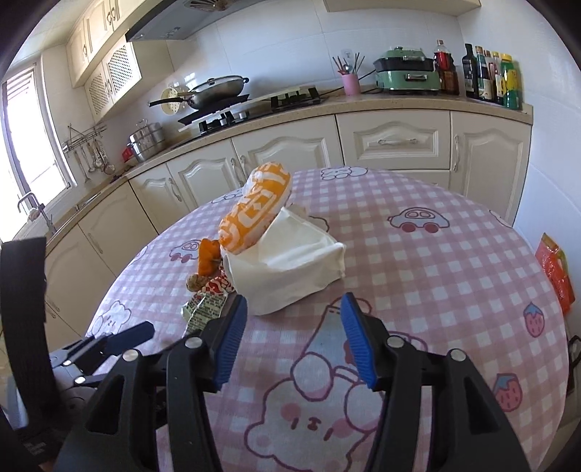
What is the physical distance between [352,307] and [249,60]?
4.701ft

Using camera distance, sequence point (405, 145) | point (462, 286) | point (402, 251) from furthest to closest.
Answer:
point (405, 145)
point (402, 251)
point (462, 286)

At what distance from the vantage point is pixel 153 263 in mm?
290

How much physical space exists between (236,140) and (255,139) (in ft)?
0.252

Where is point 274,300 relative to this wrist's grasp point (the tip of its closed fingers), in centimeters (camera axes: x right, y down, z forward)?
(-1.5, 0.6, 3.5)

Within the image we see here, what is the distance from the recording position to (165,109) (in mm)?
1239

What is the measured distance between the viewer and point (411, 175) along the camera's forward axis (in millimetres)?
694

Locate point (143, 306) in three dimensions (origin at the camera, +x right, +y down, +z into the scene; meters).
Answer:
(-0.182, 0.078, 0.219)

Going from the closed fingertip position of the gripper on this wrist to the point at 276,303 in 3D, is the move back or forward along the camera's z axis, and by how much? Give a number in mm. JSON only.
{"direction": "forward", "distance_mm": 37}

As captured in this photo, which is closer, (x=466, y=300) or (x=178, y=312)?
(x=466, y=300)

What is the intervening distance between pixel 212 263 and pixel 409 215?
22.0 centimetres

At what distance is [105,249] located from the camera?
0.916m

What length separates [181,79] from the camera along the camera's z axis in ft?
3.593

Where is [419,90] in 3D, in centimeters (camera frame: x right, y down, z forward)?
(46.6, -56.3, 58.6)

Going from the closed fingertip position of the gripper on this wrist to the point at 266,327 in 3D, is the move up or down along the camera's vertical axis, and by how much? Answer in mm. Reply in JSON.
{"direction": "down", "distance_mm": 30}

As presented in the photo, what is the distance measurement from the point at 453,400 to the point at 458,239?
183mm

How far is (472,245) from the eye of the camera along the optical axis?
0.166 metres

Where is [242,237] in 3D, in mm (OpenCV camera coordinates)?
(-46, -4, 201)

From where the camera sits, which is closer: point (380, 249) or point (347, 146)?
point (380, 249)

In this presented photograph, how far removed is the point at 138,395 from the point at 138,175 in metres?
1.335

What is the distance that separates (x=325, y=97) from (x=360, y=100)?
15.08 inches

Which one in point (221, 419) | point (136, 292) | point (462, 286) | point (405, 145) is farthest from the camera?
point (405, 145)

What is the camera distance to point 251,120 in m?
0.744

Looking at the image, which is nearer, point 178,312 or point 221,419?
point 221,419

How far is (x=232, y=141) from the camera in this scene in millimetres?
781

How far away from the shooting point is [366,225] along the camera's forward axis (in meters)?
0.233

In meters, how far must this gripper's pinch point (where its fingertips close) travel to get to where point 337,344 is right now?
0.047
